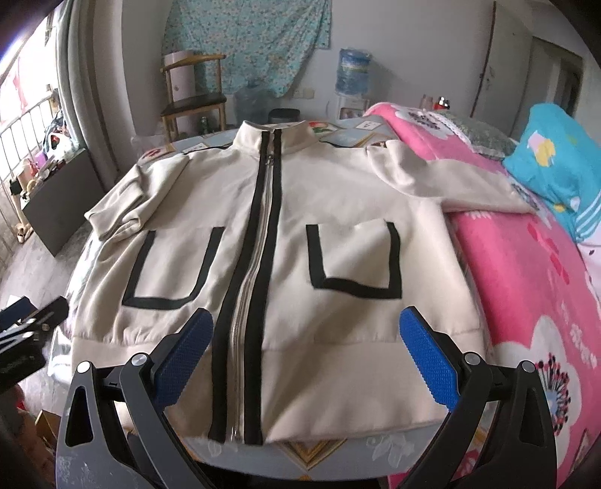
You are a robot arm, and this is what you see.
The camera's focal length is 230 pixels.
Operator: What depth would a depth sensor at the camera report for pixel (260,222)?
Options: 28.2 centimetres | 18.1 centimetres
Robot: 28.2 centimetres
Operator: Under 41 centimetres from the camera, pixel (495,296)?
Options: Yes | No
Robot: Yes
Operator: What's the distance from my viewpoint to the zipper at (262,226)?
Options: 27.8 centimetres | 55.5 centimetres | 110.6 centimetres | 13.9 centimetres
Robot: 27.8 centimetres
Operator: Quick one: depth of pixel (471,255)?
Options: 30.1 centimetres | 9.9 centimetres | 17.2 centimetres
Robot: 30.1 centimetres
